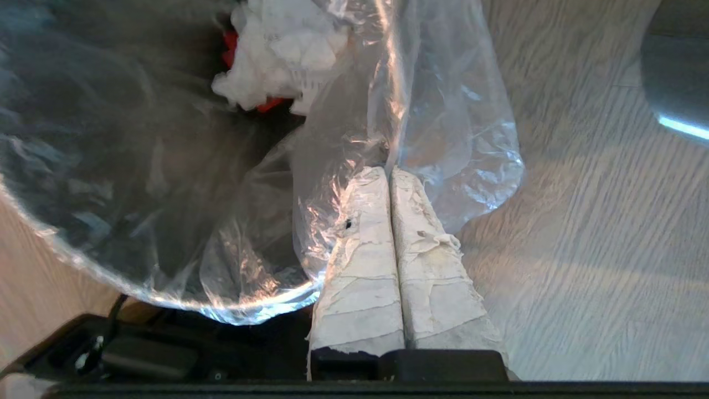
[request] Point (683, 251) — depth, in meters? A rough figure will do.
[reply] approx. 0.43 meters
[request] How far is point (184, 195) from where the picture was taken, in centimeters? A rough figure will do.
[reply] approx. 23 centimeters
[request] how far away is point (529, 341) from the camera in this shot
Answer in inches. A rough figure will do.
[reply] approx. 21 inches
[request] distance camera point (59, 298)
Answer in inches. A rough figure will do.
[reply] approx. 27 inches
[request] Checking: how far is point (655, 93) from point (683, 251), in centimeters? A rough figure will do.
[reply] approx. 21 centimeters
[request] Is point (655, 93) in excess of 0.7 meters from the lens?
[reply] no
